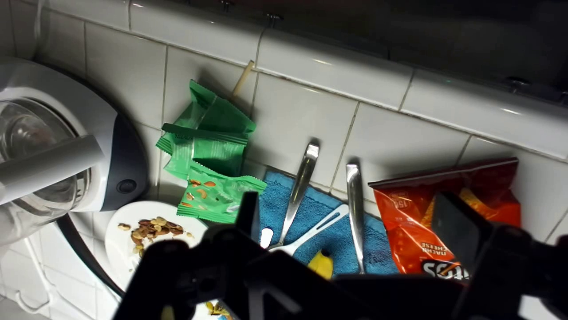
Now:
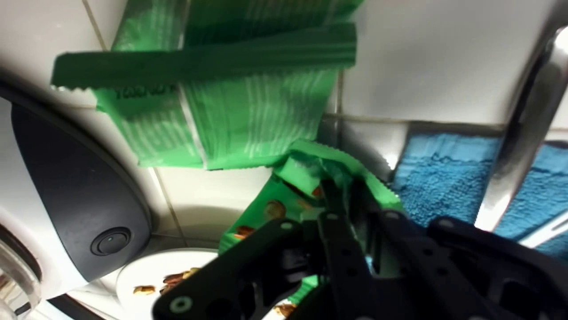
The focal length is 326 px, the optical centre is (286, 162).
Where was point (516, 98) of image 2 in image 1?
[300, 166]
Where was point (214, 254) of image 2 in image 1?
[173, 208]
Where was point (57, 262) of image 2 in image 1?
[99, 187]
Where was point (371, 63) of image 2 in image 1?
[256, 140]
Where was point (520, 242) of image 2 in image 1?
[306, 233]
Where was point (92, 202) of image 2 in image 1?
[128, 163]
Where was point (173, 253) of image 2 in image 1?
[153, 203]
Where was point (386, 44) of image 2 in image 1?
[261, 135]
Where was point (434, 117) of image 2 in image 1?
[275, 166]
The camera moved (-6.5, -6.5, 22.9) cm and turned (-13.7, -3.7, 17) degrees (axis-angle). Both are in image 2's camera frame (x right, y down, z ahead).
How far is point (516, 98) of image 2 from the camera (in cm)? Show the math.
Match in image 1: (300, 166)
Lens distortion: small
Without the rotation = (300, 166) rotated by (13.7, 3.7, -17) degrees = (310, 80)
Disparity in x = 310 - 516 = -206 px
Pixels from centre = 310 - 286 = 24 px
Depth = (focal length × move right - pixels from centre × move ahead) / disparity = (326 × (-6.5) - 24 × 22.9) / (-206) = (-2119 - 549.6) / (-206) = -2668.6 / (-206) = 13.0 cm
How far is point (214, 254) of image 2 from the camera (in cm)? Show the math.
Match in image 1: (173, 208)
Lens distortion: small
Without the rotation = (173, 208) rotated by (13.7, 3.7, -17) degrees = (204, 158)
Disparity in y = 158 - 254 = -96 px
Pixels from centre = 158 - 162 = -4 px
Depth = (focal length × move down - pixels from centre × move ahead) / disparity = (326 × (-6.5) - (-4) × 22.9) / (-96) = (-2119 - (-91.6)) / (-96) = -2027.4 / (-96) = 21.1 cm
